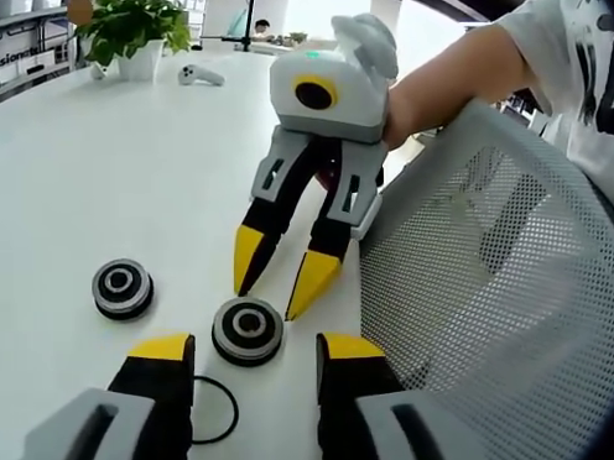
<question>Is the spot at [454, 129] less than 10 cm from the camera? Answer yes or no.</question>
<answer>no</answer>
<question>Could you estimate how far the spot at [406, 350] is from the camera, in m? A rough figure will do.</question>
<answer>Looks like 0.17 m.</answer>
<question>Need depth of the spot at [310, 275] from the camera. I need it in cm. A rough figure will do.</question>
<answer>Its depth is about 16 cm.</answer>
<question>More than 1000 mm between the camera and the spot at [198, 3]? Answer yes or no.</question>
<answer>yes</answer>
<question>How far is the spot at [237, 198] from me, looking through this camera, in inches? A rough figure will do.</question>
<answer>The camera is 10 in from the spot at [237, 198].</answer>
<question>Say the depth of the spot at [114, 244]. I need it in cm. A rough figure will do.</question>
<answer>Approximately 17 cm.</answer>
